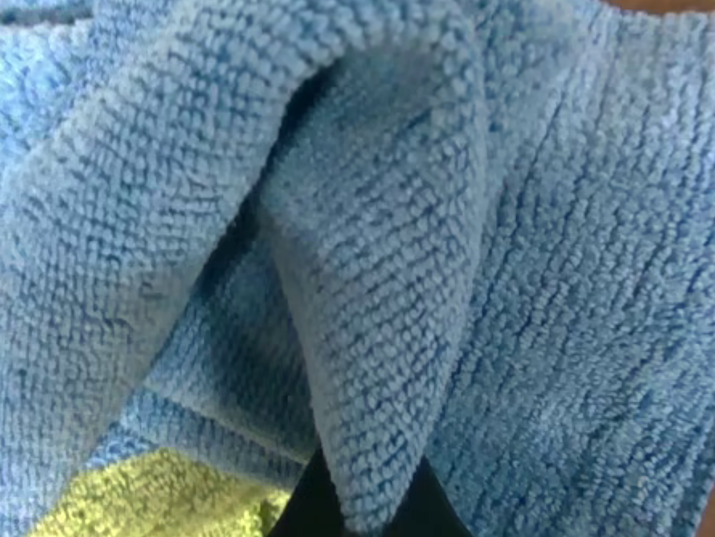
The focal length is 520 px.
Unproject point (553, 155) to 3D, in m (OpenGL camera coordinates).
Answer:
(0.034, 0.020, -0.091)

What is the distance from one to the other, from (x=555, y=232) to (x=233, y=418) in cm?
6.9

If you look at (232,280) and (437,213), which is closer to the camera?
(437,213)

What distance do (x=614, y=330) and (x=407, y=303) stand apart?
0.139ft

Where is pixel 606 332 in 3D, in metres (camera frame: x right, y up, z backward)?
(0.045, -0.011, -0.093)

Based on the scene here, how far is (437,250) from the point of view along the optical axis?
7.7 cm

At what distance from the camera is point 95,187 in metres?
0.082

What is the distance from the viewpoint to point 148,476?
0.111 meters

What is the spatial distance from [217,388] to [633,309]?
7.8cm

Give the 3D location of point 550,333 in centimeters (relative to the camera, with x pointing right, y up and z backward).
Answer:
(3.5, -1.2, -9.3)

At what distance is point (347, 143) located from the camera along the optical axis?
0.080 meters

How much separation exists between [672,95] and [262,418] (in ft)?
0.308

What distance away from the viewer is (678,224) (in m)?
0.089

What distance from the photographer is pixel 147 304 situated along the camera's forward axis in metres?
0.089

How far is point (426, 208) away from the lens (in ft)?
0.250

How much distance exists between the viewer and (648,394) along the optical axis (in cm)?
9.3

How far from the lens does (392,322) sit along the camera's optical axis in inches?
3.01

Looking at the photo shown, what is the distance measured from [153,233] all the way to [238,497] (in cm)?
5.9

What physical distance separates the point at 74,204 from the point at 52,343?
25 mm
